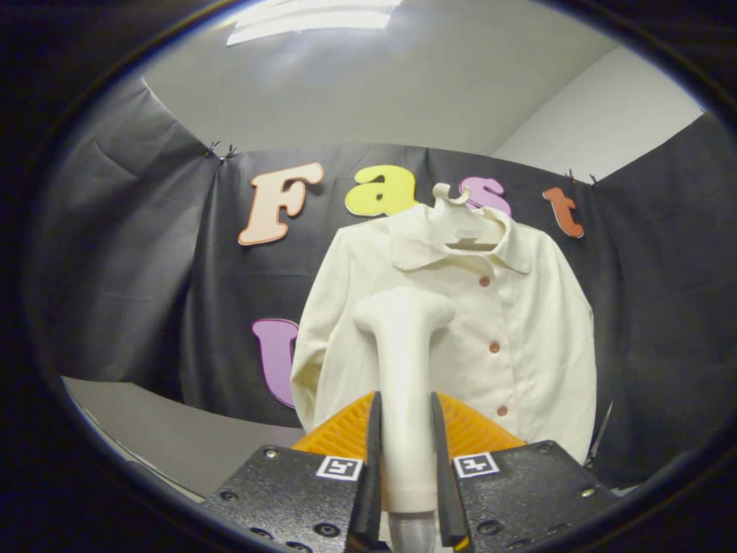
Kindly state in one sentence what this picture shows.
The picture shows a gripper grasping a white T-shaped object before a hanging cream shirt and a black curtain bearing coloured letters.

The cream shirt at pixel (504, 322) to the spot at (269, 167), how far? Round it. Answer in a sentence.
The vector from the cream shirt at pixel (504, 322) to the spot at (269, 167) has a length of 0.95 metres.

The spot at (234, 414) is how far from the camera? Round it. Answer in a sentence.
The spot at (234, 414) sits 0.56 metres from the camera.

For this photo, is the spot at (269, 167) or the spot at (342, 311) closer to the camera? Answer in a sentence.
The spot at (269, 167) and the spot at (342, 311) differ in depth, and the closer of them is the spot at (342, 311).

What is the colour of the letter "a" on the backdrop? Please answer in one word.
Yellow

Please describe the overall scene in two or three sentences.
A robotic gripper with black and orange parts holds a white handheld object in front of a cream button-up garment on a hanger. Behind the garment, dark fabric is hung as a backdrop and decorated with large colourful letters. A pale ceiling with a bright light is visible above.

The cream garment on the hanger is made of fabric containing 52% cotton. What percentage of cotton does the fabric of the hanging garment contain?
52% cotton

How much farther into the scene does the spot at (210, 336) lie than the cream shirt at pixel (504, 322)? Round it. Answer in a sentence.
The distance from the camera to the spot at (210, 336) exceeds that to the cream shirt at pixel (504, 322) by 0.33 metres.

